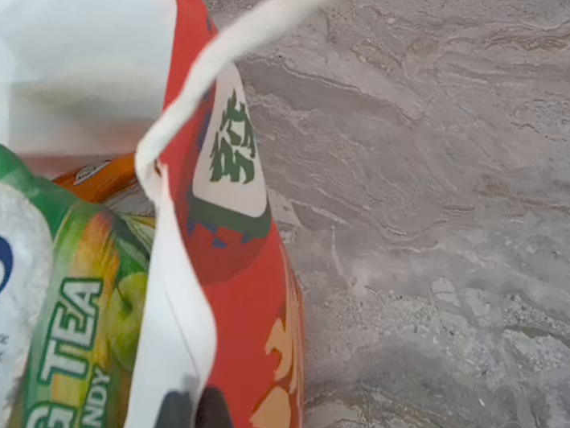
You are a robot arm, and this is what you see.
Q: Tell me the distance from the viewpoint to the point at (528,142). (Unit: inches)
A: 14.8 inches or so.
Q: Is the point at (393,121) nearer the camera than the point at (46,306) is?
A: No
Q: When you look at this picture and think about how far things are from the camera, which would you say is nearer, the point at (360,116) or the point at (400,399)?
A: The point at (400,399) is nearer the lens.
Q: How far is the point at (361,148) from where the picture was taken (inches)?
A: 15.1 inches.
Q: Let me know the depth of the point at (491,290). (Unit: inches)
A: The depth is 13.5 inches.
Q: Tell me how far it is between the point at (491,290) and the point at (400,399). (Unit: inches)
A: That's roughly 3.1 inches.
